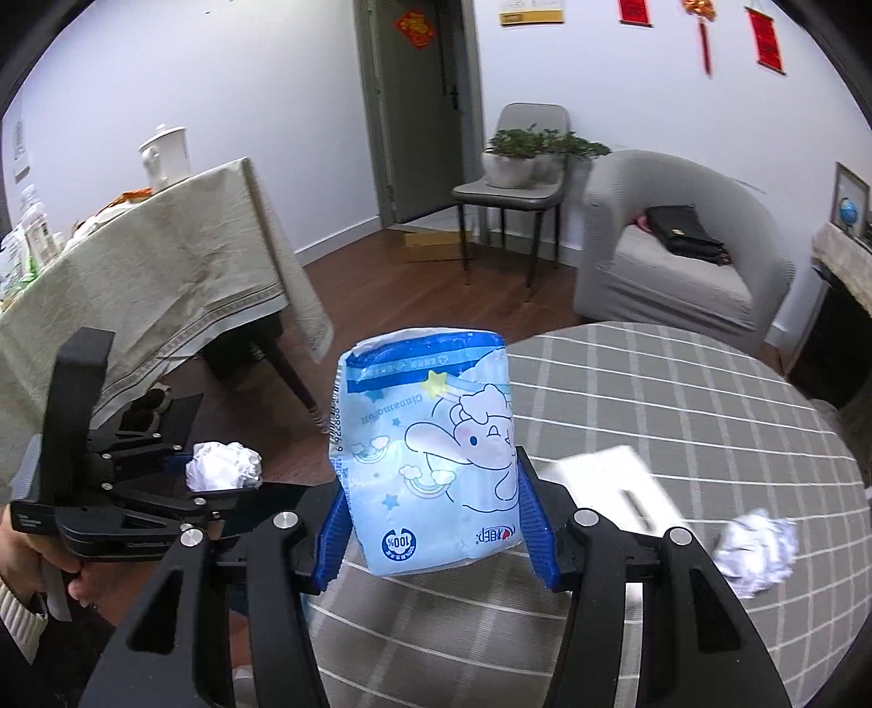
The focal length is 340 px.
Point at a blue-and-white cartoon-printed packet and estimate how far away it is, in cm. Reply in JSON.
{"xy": [430, 463], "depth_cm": 9.7}
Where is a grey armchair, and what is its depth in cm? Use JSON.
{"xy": [677, 280], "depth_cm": 75.0}
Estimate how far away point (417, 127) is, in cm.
199.5
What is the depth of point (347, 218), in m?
2.013
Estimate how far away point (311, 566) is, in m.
0.065
